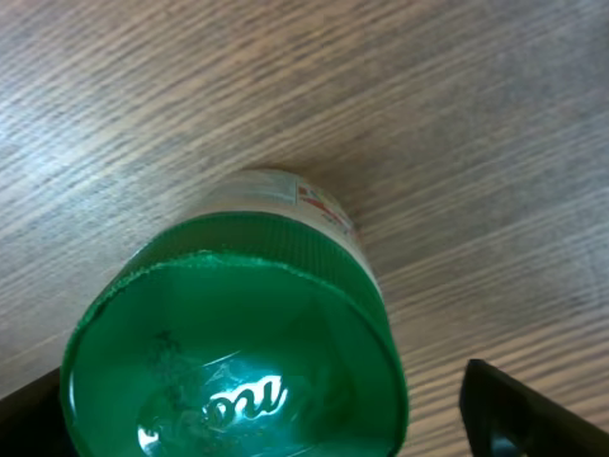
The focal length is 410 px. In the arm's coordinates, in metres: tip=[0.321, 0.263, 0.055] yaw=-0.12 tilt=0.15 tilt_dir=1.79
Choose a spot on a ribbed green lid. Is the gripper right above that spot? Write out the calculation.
Ribbed green lid: pixel (230, 361)
Spot straight below the gripper: (277, 378)
Gap right in the image ≈ -0.007 m
Gap up in the image ≈ 0.017 m
Image right, in the arm's axes = (cos(yaw), sin(yaw)) = (cos(-0.12), sin(-0.12)) = (0.993, -0.120)
Image up, in the arm's axes = (-sin(yaw), cos(yaw)) = (0.120, 0.993)
Move = gap right × image right + gap up × image up = -0.007 × (0.993, -0.120) + 0.017 × (0.120, 0.993) = (-0.005, 0.018) m
New position = tip + move = (0.321, 0.263) + (-0.005, 0.018) = (0.316, 0.281) m
Distance to move = √((-0.005)² + 0.018²) = 0.019 m
Lined up (within 0.02 m)? 0.019 < 0.02, so yes
